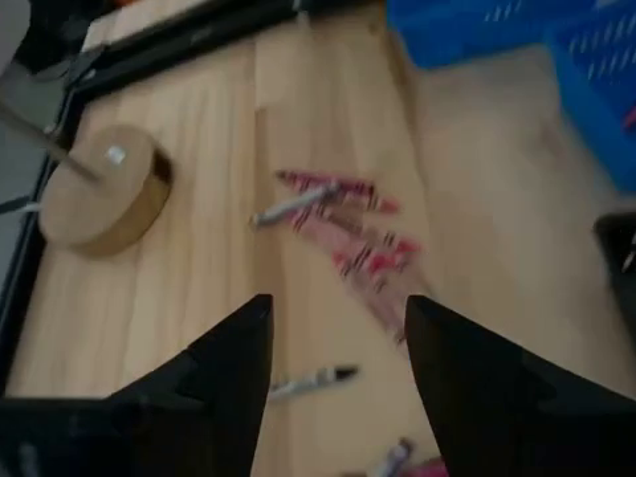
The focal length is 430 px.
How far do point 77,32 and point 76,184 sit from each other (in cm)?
258.3

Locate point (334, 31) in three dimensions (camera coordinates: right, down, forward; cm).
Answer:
(1.6, -21.0, 43.5)

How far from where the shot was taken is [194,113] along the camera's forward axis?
45.6cm

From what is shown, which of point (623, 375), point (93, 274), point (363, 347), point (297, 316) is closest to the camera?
point (623, 375)

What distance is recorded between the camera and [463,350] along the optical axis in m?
0.076

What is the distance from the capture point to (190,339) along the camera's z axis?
12.89 inches

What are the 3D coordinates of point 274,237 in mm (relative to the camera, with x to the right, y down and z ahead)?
(-35, 0, 344)

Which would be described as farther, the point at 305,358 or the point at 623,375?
the point at 305,358

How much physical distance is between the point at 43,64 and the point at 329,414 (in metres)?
3.036

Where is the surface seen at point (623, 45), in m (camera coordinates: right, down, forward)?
(0.200, -0.127, 0.286)

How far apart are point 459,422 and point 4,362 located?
0.438 m

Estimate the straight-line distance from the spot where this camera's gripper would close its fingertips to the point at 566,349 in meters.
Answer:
0.190

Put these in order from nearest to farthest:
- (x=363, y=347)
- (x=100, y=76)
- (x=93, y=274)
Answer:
(x=363, y=347) → (x=93, y=274) → (x=100, y=76)

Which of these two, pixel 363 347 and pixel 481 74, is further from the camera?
pixel 481 74

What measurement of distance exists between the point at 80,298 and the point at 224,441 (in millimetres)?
388

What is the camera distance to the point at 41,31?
2.368 metres

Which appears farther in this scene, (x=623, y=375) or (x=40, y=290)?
(x=40, y=290)

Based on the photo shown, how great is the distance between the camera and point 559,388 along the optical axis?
62 mm

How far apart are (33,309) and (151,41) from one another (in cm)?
34.6

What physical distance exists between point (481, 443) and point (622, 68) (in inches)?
12.87

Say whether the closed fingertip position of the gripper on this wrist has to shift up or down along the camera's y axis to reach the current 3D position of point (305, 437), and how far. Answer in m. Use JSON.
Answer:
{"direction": "down", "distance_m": 0.104}

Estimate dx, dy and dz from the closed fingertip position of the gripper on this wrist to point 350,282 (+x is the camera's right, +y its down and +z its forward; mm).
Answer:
(16, 11, 192)

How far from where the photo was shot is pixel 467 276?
0.913 feet

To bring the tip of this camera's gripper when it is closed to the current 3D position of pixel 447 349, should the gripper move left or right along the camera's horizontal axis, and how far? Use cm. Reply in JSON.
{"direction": "right", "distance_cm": 1.8}

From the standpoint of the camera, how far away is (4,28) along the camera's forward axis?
26.6cm

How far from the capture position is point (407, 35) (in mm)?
345

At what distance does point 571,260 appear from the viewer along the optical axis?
261 mm
